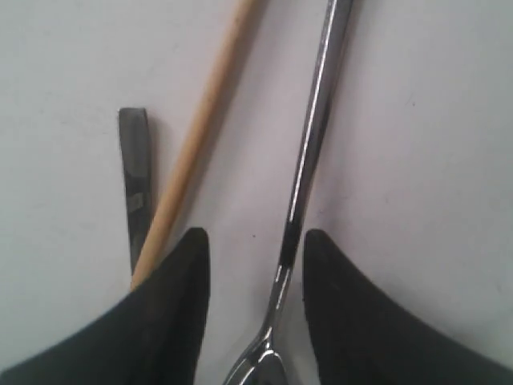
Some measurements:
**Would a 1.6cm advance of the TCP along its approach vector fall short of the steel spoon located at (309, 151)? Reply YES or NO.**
YES

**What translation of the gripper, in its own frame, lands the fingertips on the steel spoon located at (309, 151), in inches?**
Shift 0.8in right, 1.2in up and 1.2in forward.

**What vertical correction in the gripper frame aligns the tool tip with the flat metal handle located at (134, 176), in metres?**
It's 0.023m up in the gripper's frame.

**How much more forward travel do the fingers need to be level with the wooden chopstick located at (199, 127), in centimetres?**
Something like 3.5cm.

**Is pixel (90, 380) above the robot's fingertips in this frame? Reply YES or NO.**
NO.

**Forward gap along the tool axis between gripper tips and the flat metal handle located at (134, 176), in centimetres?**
Estimated 3.1cm.

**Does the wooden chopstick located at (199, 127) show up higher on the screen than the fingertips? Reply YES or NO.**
YES.

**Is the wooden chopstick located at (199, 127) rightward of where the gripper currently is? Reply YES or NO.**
NO

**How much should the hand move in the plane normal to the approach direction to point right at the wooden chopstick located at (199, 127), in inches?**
Move 0.7in left and 1.6in up.

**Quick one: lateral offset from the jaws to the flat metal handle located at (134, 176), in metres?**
0.042m left or so.

